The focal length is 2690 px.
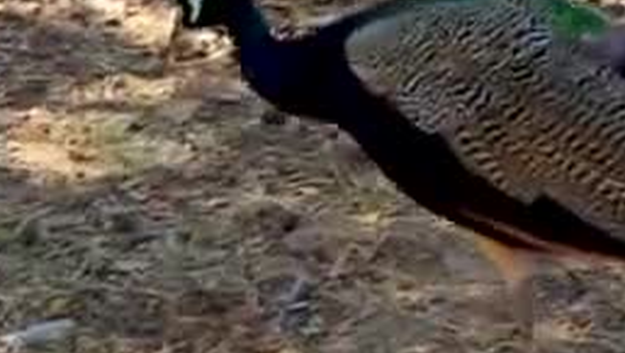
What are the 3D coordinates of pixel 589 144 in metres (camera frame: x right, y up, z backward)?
(0.37, 0.04, -3.56)

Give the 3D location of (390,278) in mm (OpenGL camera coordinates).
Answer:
(121, -159, -4195)

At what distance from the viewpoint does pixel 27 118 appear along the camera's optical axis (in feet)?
15.5

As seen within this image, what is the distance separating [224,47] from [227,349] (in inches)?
44.8

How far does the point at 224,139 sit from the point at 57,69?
0.43 metres

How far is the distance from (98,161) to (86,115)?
186 millimetres

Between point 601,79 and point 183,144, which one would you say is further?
point 183,144

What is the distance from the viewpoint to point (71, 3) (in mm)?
5175

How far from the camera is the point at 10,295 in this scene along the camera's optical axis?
4.14 metres

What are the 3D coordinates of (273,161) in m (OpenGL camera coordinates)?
(-0.07, 0.02, -4.57)

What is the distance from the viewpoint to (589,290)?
4160 millimetres

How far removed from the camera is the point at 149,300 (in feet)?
13.5

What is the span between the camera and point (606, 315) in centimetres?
408

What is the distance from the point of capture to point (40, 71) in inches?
193

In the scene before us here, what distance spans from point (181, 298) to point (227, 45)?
3.28 ft

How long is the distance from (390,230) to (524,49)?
773mm

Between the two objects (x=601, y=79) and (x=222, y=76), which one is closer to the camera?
(x=601, y=79)

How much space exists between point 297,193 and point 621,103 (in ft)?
3.22

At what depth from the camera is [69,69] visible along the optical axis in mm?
4907

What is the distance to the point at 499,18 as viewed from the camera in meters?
3.66
